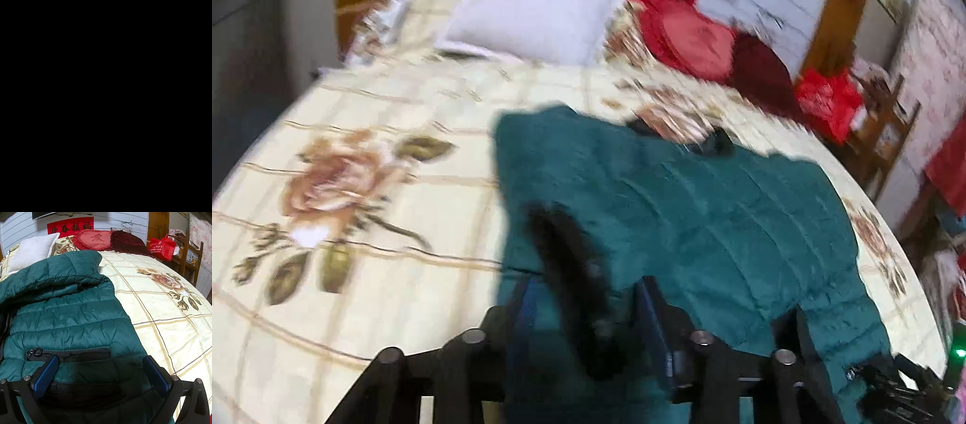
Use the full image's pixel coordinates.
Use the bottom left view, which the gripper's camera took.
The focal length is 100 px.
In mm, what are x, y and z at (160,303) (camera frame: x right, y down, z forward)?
(124, -36, 203)

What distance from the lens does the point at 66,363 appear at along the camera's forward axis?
89 mm

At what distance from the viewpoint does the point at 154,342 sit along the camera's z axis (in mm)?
133

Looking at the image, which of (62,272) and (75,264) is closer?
(62,272)

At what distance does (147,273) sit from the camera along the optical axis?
33.1cm

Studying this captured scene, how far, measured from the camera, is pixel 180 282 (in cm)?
33.6

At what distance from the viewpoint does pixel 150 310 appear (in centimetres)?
18.2

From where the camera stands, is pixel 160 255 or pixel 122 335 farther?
pixel 160 255

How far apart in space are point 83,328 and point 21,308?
0.454 ft

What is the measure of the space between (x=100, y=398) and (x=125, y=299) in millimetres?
175

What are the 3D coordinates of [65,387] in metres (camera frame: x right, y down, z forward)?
(-0.037, 0.064, 0.072)

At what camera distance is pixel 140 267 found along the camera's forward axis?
0.376 metres

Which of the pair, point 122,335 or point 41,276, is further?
point 41,276

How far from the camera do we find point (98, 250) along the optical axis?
2.588 feet

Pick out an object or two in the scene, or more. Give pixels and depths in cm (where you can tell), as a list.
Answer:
- zipped pocket (69, 353): 9.7 cm
- bed (172, 313): 18.2 cm
- pillow (33, 251)

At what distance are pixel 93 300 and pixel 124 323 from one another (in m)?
0.065

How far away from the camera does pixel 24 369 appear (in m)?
0.074

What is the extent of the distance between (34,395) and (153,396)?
0.338 ft
